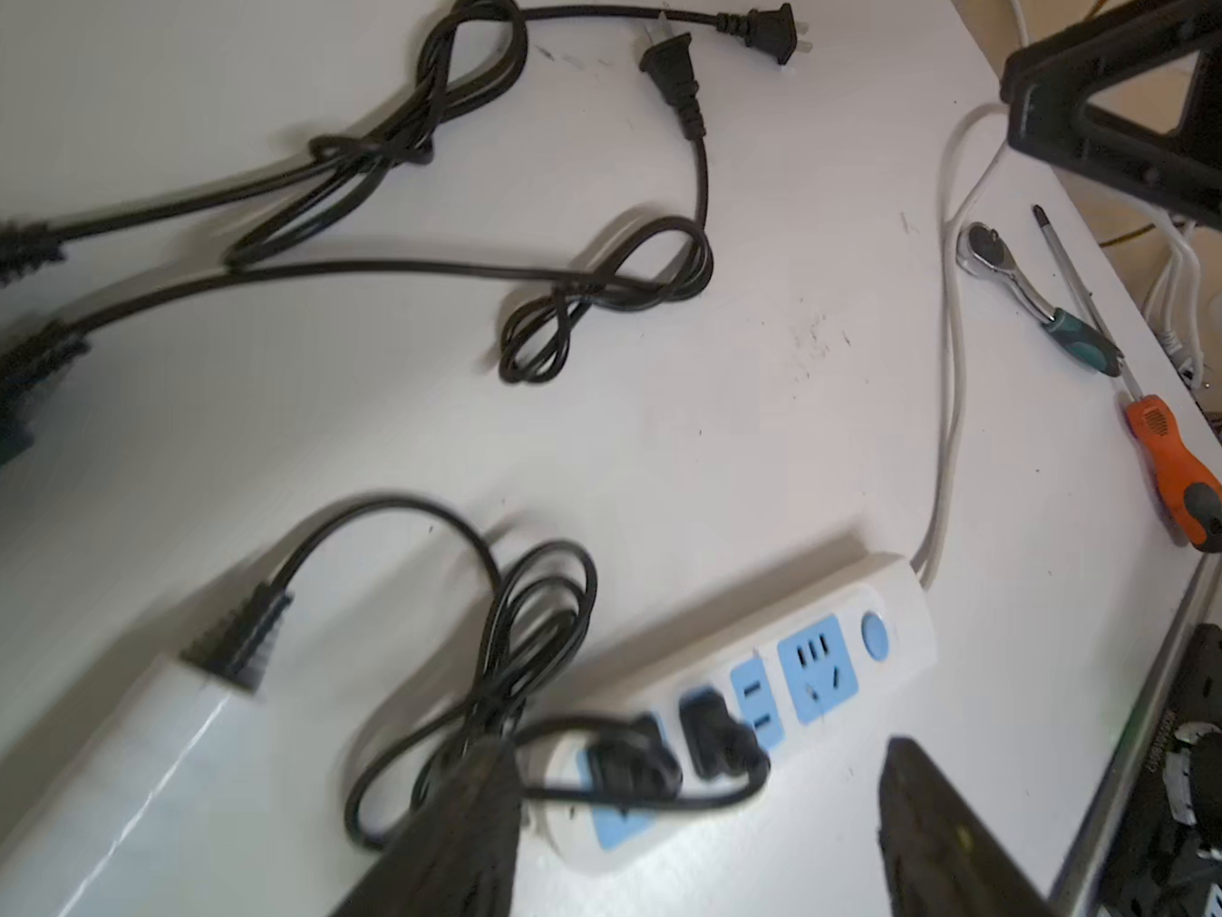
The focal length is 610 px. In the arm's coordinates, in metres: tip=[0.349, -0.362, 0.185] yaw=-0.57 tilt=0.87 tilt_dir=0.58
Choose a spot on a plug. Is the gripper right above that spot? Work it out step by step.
Plug: at (722, 742)
Going straight down, the gripper lands at: (524, 689)
Error right in the image ≈ 0.068 m
Error up in the image ≈ -0.018 m
Image right, in the arm's axes = (cos(yaw), sin(yaw)) = (cos(-0.57), sin(-0.57)) = (0.842, -0.540)
Image up, in the arm's axes = (-sin(yaw), cos(yaw)) = (0.540, 0.842)
Move = error right × image right + error up × image up = 0.068 × (0.842, -0.540) + (-0.018) × (0.540, 0.842) = (0.048, -0.052) m
New position = tip + move = (0.349, -0.362) + (0.048, -0.052) = (0.397, -0.414) m
Distance to move = √(0.048² + (-0.052)²) = 0.071 m
Lined up (within 0.02 m)? 0.071 ≥ 0.02, so no
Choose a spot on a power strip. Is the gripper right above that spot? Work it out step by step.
Power strip: at (838, 644)
Going straight down, the gripper lands at: (524, 689)
Error right in the image ≈ 0.131 m
Error up in the image ≈ 0.013 m
Image right, in the arm's axes = (cos(yaw), sin(yaw)) = (cos(-0.57), sin(-0.57)) = (0.842, -0.540)
Image up, in the arm's axes = (-sin(yaw), cos(yaw)) = (0.540, 0.842)
Move = error right × image right + error up × image up = 0.131 × (0.842, -0.540) + 0.013 × (0.540, 0.842) = (0.117, -0.060) m
New position = tip + move = (0.349, -0.362) + (0.117, -0.060) = (0.466, -0.422) m
Distance to move = √(0.117² + (-0.060)²) = 0.131 m
Lined up (within 0.02 m)? 0.131 ≥ 0.02, so no
